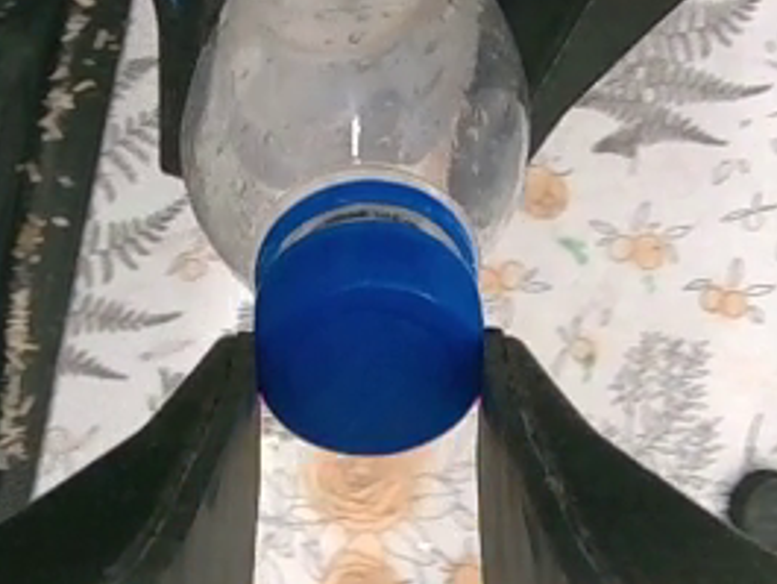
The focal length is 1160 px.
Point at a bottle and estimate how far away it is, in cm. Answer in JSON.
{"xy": [356, 127], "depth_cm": 16.6}
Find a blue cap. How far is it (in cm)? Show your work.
Position in the image: (367, 300)
Edge pixels: (369, 180), (369, 453)
Apparent size = 453 - 180 = 273 px
Actual size ≈ 3.6 cm
Depth = focal length · actual size / apparent size = 1160 · 3.6 / 273 = 15.3 cm
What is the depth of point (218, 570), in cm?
10.1
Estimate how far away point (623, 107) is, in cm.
42.0
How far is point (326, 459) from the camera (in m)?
0.397
